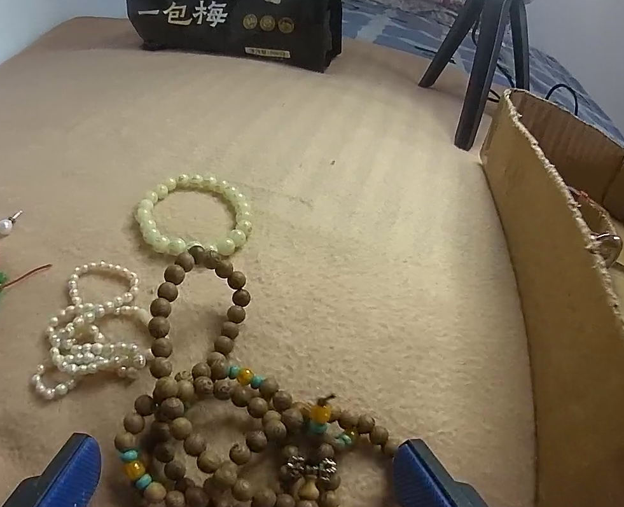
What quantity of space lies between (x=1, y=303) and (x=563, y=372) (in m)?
0.236

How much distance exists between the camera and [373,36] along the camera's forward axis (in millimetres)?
576

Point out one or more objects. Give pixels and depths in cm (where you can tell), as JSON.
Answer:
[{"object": "small black tripod", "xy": [492, 32]}, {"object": "pearl strand", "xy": [91, 331]}, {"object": "pale green bead bracelet", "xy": [194, 214]}, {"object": "black printed bag", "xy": [234, 0], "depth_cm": 33.8}, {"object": "open cardboard box", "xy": [577, 280], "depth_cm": 12.0}, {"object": "wooden bead mala", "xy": [240, 446], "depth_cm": 10.4}]

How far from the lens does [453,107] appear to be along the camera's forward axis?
14.11 inches

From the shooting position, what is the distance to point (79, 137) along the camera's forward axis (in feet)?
0.776

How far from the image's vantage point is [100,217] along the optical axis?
178 millimetres

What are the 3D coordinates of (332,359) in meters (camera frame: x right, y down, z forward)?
(0.008, 0.038, 0.139)

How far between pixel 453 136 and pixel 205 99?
199mm

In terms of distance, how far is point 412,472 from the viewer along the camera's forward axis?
9.4 cm

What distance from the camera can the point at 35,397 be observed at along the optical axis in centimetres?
10.9

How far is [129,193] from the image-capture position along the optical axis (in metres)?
0.194

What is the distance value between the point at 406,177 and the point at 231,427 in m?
0.180

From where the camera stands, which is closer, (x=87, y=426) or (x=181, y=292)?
(x=87, y=426)

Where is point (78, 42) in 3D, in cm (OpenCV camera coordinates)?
(-30.5, -32.3, 42.8)

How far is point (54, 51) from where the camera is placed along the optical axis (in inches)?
16.10

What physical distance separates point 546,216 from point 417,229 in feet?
0.229

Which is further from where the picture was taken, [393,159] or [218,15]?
[218,15]

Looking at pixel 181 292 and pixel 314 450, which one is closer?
pixel 314 450
